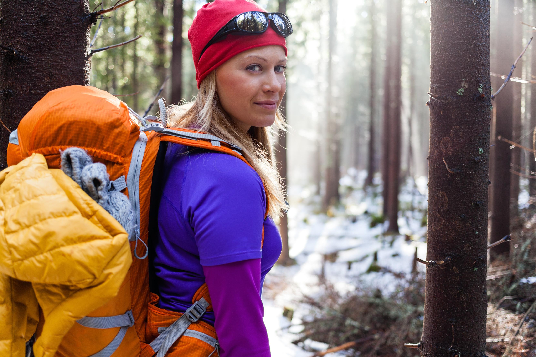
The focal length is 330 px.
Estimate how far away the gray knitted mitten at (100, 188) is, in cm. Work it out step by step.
Edge pixels: (60, 153), (134, 230)
True size ≈ 37.5 cm
Size in the image = √((134 - 60)² + (230 - 153)²) = 107 px
Distance from the camera = focal length · true size / size in the image = 330 · 37.5 / 107 = 115.7 cm
